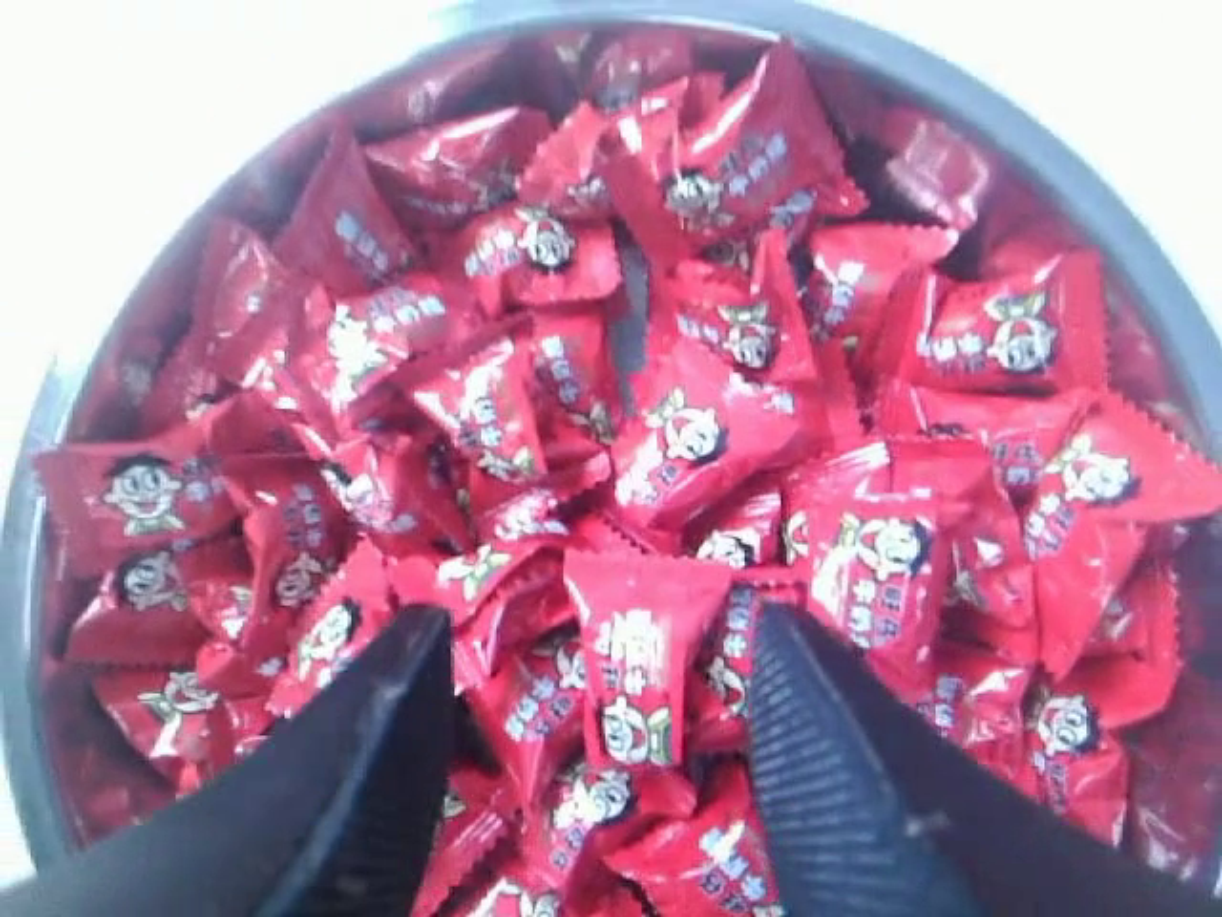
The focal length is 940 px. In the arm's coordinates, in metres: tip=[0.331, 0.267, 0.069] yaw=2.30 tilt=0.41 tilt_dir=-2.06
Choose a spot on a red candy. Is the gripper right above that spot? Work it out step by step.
Red candy: pixel (646, 606)
Going straight down, the gripper lands at: (640, 604)
Error right in the picture ≈ 0.001 m
Error up in the picture ≈ -0.001 m
Picture right, in the arm's axes = (cos(yaw), sin(yaw)) = (cos(2.30), sin(2.30)) = (-0.666, 0.746)
Picture up, in the arm's axes = (-sin(yaw), cos(yaw)) = (-0.746, -0.666)
Move = error right × picture right + error up × picture up = 0.001 × (-0.666, 0.746) + (-0.001) × (-0.746, -0.666) = (0.000, 0.001) m
Target = tip + move = (0.331, 0.267) + (0.000, 0.001) = (0.331, 0.268) m
Distance to move = √(0.000² + 0.001²) = 0.001 m
Lined up (within 0.02 m)? 0.001 < 0.02, so yes
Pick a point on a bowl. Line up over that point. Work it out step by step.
Bowl: pixel (978, 153)
Going straight down, the gripper lands at: (640, 604)
Error right in the picture ≈ 0.061 m
Error up in the picture ≈ 0.083 m
Picture right, in the arm's axes = (cos(yaw), sin(yaw)) = (cos(2.30), sin(2.30)) = (-0.666, 0.746)
Picture up, in the arm's axes = (-sin(yaw), cos(yaw)) = (-0.746, -0.666)
Move = error right × picture right + error up × picture up = 0.061 × (-0.666, 0.746) + 0.083 × (-0.746, -0.666) = (-0.103, -0.010) m
Target = tip + move = (0.331, 0.267) + (-0.103, -0.010) = (0.228, 0.257) m
Distance to move = √((-0.103)² + (-0.010)²) = 0.103 m
Lined up before the move (within 0.02 m)? 0.103 ≥ 0.02, so no
